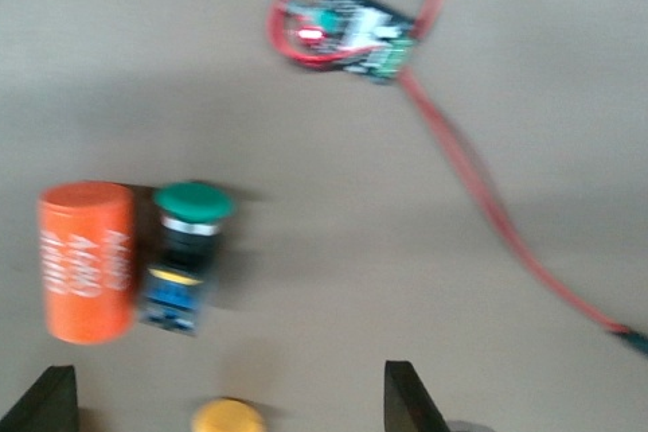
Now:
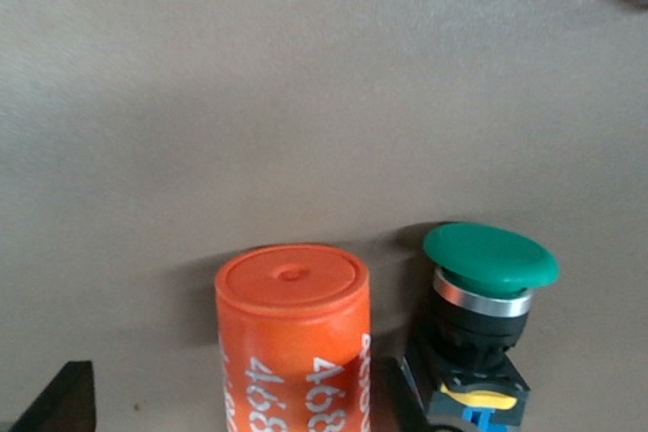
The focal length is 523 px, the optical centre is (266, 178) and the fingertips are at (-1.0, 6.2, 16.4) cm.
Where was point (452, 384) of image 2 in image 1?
[159, 267]
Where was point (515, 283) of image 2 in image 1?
[198, 216]
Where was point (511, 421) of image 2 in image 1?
[192, 295]
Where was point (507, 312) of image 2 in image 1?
[192, 231]
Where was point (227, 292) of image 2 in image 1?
[47, 198]
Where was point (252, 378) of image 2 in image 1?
[50, 243]
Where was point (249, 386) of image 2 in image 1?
[48, 248]
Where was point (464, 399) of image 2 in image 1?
[158, 273]
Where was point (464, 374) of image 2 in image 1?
[168, 264]
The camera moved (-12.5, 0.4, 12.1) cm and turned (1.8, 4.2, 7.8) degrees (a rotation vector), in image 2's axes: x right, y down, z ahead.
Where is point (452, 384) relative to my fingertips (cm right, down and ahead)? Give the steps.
Match in image 1: (159, 267)
Lens distortion: small
With the camera's turn undone = (159, 267) rotated by (-1.8, -4.2, -7.8) degrees = (132, 302)
Parallax in x = 132 - 452 = -320 px
Pixels from centre = 132 - 266 = -134 px
Depth = (focal length × move right - pixels from centre × move ahead) / parallax = (523 × (-12.5) - (-134) × 12.1) / (-320) = (-6537.5 - (-1621.4)) / (-320) = -4916.1 / (-320) = 15.4 cm
Right of the camera = (x - centre x) × depth / focal length = (452 - 266) × 15.4 / 523 = 5.5 cm
Down from the camera = (y - centre y) × depth / focal length = (384 - 178) × 15.4 / 523 = 6.1 cm
Offset = (right, down, depth) - fingertips = (5.5, 6.1, 15.4) - (-1.0, 6.2, 16.4) = (6.5, -0.1, -1.0) cm
Between the fingers? no
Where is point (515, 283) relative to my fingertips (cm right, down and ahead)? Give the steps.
Match in image 1: (198, 216)
Lens distortion: small
With the camera's turn undone = (198, 216) rotated by (-1.8, -4.2, -7.8) degrees = (165, 245)
Parallax in x = 165 - 515 = -350 px
Pixels from centre = 165 - 266 = -101 px
Depth = (focal length × move right - pixels from centre × move ahead) / parallax = (523 × (-12.5) - (-101) × 12.1) / (-350) = (-6537.5 - (-1222.1)) / (-350) = -5315.4 / (-350) = 15.2 cm
Right of the camera = (x - centre x) × depth / focal length = (515 - 266) × 15.2 / 523 = 7.2 cm
Down from the camera = (y - centre y) × depth / focal length = (283 - 178) × 15.2 / 523 = 3.1 cm
Offset = (right, down, depth) - fingertips = (7.2, 3.1, 15.2) - (-1.0, 6.2, 16.4) = (8.2, -3.1, -1.2) cm
Between the fingers? no
